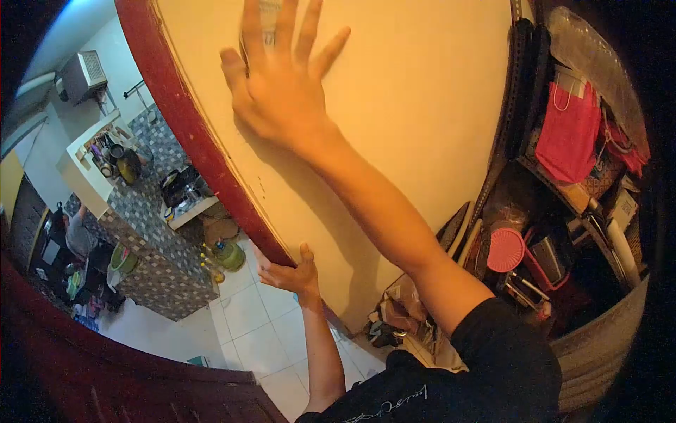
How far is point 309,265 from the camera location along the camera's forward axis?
41.3 centimetres

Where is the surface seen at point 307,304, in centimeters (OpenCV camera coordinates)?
(-3.8, 19.0, 42.5)

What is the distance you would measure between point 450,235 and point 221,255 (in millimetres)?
1861

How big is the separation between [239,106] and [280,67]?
5.5 centimetres

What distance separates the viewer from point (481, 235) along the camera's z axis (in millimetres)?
703

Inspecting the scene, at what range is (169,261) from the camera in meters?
1.312

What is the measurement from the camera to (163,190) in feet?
5.118

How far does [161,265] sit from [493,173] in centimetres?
211.1

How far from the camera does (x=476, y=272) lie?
62.0 centimetres

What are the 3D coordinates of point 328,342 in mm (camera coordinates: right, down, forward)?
(6, 273, 403)

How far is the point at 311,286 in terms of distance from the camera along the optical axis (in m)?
0.421

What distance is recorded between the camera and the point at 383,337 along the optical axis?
3.585ft

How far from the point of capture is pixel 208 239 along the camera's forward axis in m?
1.812

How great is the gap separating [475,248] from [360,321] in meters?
0.855

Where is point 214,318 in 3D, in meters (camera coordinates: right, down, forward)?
(-1.019, 0.954, 1.613)

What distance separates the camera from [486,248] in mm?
653
